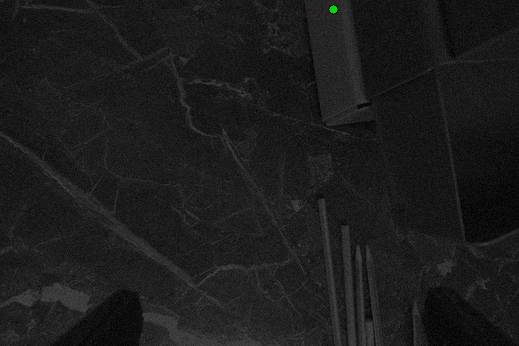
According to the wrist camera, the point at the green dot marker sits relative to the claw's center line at 65 mm up.
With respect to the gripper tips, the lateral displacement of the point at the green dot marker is 42 mm right.
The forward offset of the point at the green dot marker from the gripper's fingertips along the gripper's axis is 193 mm.
